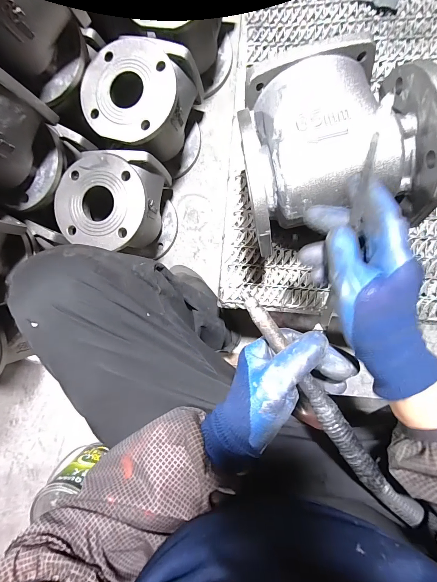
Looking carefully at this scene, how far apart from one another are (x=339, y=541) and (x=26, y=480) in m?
0.947

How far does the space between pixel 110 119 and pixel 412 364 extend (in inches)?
22.89

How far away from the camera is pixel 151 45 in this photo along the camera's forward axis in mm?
479

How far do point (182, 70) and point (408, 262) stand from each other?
53.6 cm

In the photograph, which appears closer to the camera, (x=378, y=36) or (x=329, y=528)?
(x=329, y=528)

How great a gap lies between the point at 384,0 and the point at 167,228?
53.2 cm

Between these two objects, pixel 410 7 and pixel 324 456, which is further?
pixel 410 7

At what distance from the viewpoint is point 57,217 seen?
1.706 feet

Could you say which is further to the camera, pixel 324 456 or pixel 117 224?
pixel 117 224

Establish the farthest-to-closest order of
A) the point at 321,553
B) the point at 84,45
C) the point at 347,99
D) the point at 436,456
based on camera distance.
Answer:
the point at 84,45 → the point at 347,99 → the point at 436,456 → the point at 321,553

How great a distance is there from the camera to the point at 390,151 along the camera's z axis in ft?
0.951

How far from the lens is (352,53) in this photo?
302mm

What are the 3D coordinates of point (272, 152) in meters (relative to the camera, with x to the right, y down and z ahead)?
(0.061, -0.156, 0.310)

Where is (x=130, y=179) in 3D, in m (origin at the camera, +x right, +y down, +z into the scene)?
(-0.160, -0.201, 0.498)

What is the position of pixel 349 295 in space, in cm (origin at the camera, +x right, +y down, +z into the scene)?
(10.3, 0.4, 21.7)

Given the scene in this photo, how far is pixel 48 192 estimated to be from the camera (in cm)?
51.1

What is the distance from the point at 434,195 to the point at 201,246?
1.564 ft

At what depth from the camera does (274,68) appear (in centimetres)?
30.6

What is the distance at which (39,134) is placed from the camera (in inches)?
19.05

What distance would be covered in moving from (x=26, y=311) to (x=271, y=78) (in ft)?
1.188

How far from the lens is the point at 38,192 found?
505 mm

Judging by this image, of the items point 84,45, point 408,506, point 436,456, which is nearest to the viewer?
point 436,456

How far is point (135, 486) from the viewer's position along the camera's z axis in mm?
246
